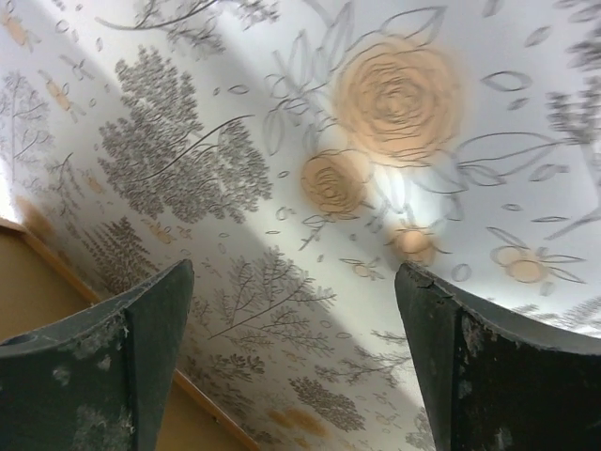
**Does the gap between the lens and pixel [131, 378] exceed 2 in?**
yes

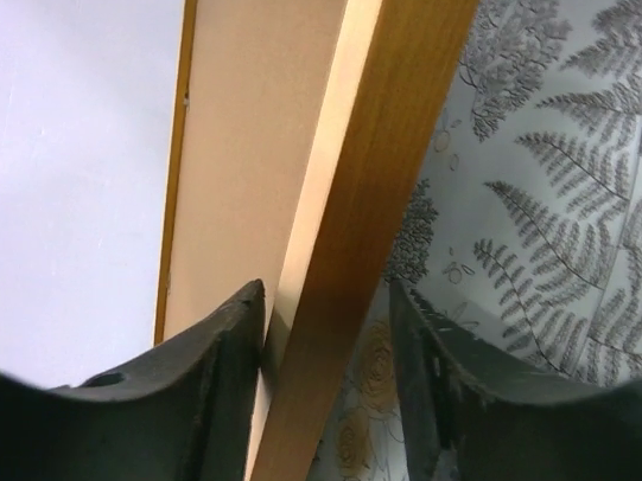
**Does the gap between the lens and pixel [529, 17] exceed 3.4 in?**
yes

